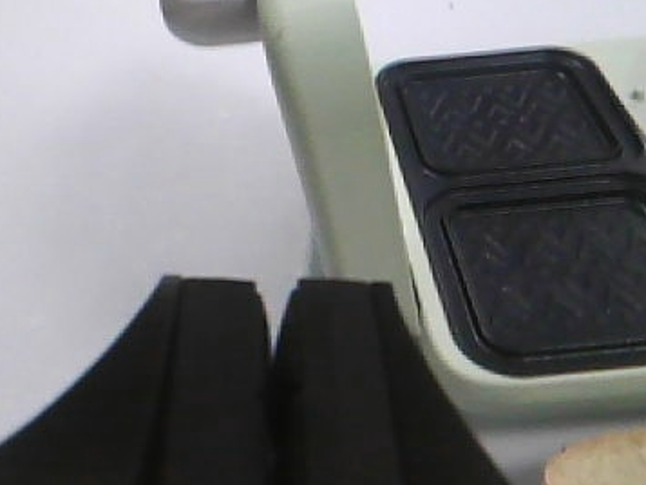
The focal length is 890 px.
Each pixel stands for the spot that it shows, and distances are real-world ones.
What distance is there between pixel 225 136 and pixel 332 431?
542 mm

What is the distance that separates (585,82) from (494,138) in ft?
0.257

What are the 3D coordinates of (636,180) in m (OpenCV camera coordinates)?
(0.166, -0.034, 0.481)

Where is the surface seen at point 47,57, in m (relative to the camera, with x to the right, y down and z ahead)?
(-0.221, -0.149, 0.695)

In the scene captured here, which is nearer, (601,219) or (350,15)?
(350,15)

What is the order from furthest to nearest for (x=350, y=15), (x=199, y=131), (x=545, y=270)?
(x=199, y=131) > (x=545, y=270) > (x=350, y=15)

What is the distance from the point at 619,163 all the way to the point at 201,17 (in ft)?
0.892

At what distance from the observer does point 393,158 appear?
49.6cm

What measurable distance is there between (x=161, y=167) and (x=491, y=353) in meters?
0.280

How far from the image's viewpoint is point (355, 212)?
30.7 cm

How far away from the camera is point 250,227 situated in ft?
1.798

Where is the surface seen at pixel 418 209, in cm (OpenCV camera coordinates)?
(5.0, -1.8, 46.7)

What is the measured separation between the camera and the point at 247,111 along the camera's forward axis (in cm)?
63.6

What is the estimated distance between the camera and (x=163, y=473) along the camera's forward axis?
0.081 metres

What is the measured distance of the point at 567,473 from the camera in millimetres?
382

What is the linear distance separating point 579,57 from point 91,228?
1.066ft

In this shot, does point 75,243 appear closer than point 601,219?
No

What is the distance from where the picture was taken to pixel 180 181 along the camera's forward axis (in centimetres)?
58.1

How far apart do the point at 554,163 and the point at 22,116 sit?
380 mm

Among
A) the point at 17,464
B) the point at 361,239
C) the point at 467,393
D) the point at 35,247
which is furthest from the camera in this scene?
the point at 35,247

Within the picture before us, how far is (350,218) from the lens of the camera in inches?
12.16

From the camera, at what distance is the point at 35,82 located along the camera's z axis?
2.199 feet
